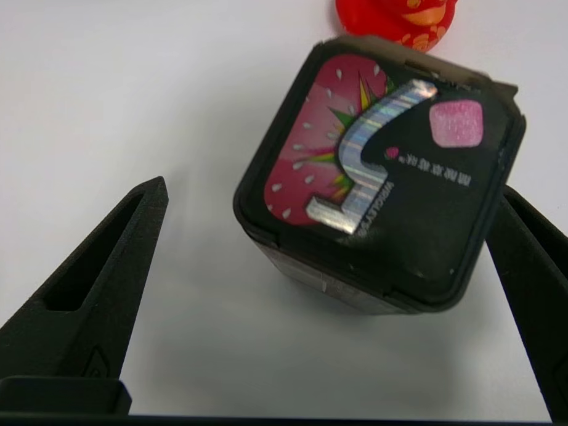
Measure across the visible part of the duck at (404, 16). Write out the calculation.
Actual span ≈ 4.3 cm
Opposite edges: (337, 16), (453, 16)
Span in the image = 453 - 337 = 116 px
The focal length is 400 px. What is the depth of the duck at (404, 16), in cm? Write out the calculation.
Depth = focal length * actual span / span in the image = 400 * 4.3 / 116 = 14.8 cm
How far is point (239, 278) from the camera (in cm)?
14.7
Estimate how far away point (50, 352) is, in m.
0.06
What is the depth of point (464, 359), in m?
0.13
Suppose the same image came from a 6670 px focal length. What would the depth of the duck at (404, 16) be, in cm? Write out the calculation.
Depth = focal length * actual span / span in the image = 6670 * 4.3 / 116 = 247.2 cm
